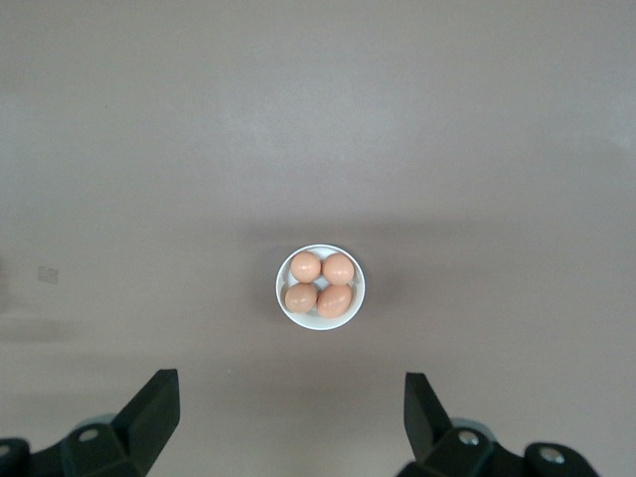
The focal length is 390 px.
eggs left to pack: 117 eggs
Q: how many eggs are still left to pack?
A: there are 117 eggs left to pack.
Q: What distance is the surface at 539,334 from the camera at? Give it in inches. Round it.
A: 23 inches.
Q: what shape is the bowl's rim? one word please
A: round
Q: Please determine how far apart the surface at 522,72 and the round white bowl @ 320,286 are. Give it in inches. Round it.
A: 16 inches.
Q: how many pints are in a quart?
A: there are 2 pints in a quart.
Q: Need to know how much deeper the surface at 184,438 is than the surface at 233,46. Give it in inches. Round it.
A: 4 inches.
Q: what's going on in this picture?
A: a small white bowl holding four brown eggs sits on a plain greyish surface, with two black gripper parts showing at the bottom.
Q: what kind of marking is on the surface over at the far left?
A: a small faint grey square
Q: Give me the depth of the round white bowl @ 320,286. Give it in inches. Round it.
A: 21 inches.
